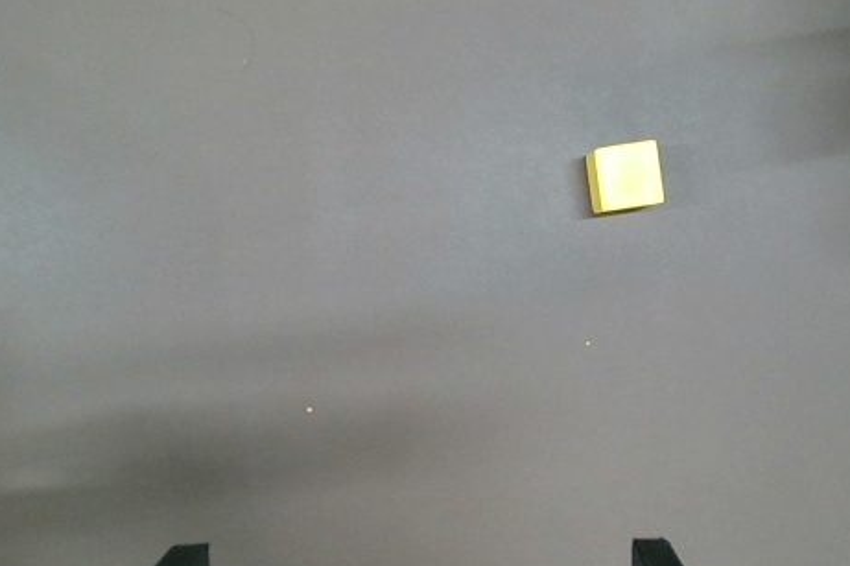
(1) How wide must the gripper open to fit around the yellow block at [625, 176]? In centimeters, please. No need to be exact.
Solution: 6
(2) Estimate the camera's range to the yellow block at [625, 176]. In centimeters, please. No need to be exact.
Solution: 55
